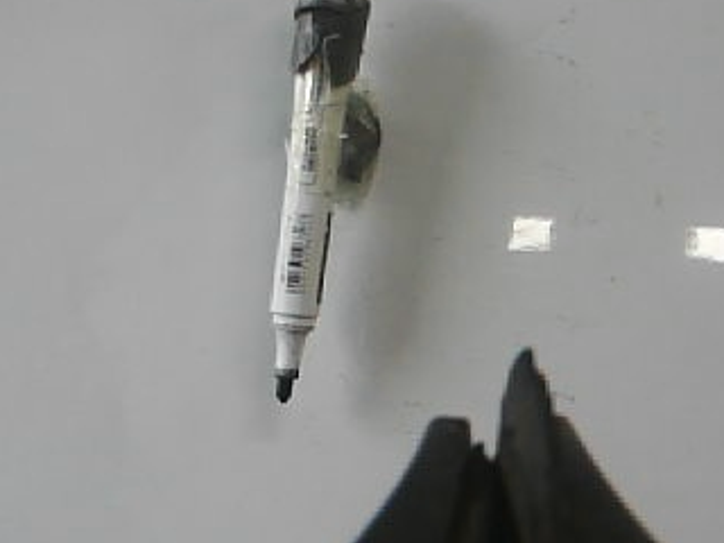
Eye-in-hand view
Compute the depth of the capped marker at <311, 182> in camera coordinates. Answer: approximately 32.8 centimetres
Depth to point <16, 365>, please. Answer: approximately 36.2 centimetres
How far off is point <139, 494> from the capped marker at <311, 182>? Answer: approximately 11.3 centimetres
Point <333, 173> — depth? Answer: approximately 33.4 centimetres
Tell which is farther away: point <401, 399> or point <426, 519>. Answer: point <401, 399>
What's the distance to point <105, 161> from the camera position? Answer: approximately 36.2 centimetres
